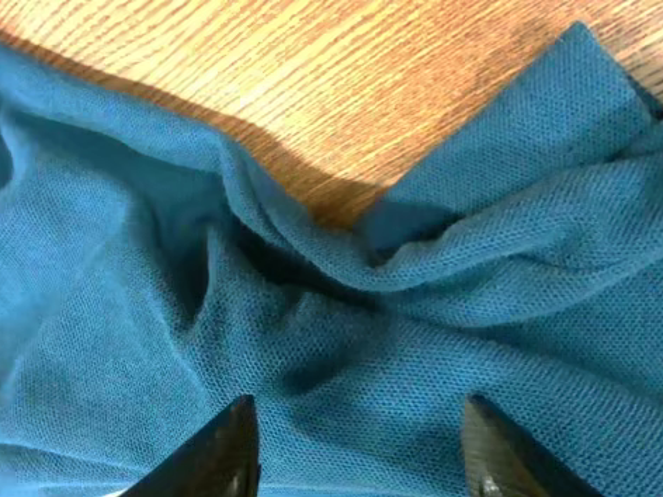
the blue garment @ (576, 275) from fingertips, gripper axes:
0.045 m to the right; 0.025 m up; 0.016 m forward
